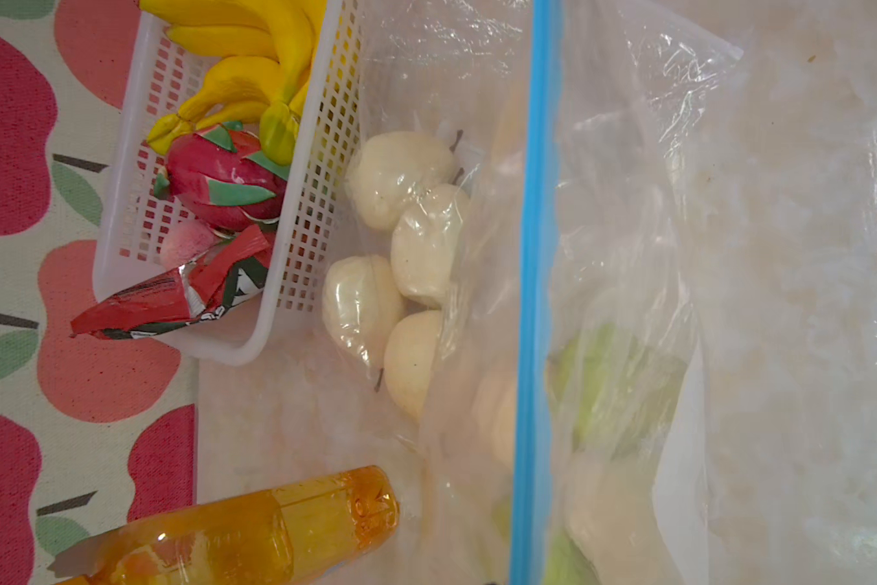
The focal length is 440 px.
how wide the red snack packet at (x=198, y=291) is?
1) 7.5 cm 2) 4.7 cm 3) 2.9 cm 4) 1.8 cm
2) 4.7 cm

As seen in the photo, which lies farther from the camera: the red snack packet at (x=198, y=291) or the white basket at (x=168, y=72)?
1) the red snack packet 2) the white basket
2) the white basket

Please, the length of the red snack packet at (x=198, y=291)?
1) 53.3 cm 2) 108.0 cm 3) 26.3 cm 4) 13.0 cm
4) 13.0 cm

